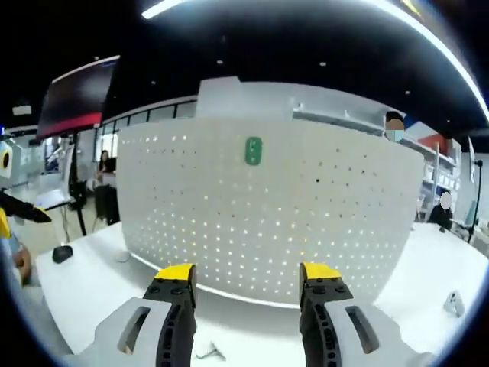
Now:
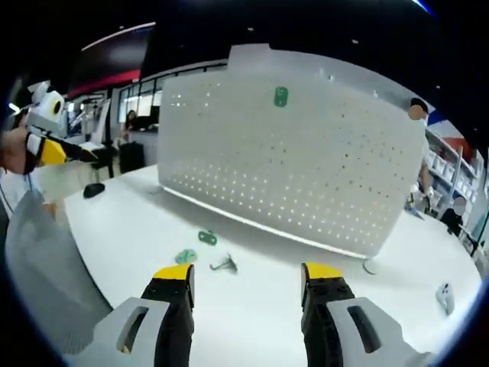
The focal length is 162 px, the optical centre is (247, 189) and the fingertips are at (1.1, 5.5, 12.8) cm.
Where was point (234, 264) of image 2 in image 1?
[221, 353]
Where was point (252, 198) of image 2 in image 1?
[230, 264]
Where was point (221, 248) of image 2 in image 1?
[204, 335]
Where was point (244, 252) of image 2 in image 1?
[230, 335]
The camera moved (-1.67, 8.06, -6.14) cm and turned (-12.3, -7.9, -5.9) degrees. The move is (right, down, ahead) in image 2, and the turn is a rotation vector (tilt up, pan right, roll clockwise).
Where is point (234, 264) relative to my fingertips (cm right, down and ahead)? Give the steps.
Same point in image 1: (221, 353)
Lens distortion: too large to triangulate
Depth ≈ 27.7 cm
Right of the camera ≈ -2.3 cm
Down from the camera ≈ 13.9 cm
From the fingertips = (right, down, depth) − fingertips = (-2.3, 13.9, 27.7) − (1.1, 5.5, 12.8) = (-3.4, 8.4, 14.9) cm
Between the fingers? no
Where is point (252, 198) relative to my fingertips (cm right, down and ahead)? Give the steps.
Same point in image 1: (230, 264)
Lens distortion: too large to triangulate
Depth ≈ 39.1 cm
Right of the camera = (x − centre x) × depth / focal length = (252 − 247) × 39.1 / 162 = 1.2 cm
Down from the camera = (y − centre y) × depth / focal length = (198 − 189) × 39.1 / 162 = 2.2 cm
From the fingertips = (right, down, depth) − fingertips = (1.2, 2.2, 39.1) − (1.1, 5.5, 12.8) = (0.1, -3.3, 26.3) cm
Between the fingers? no
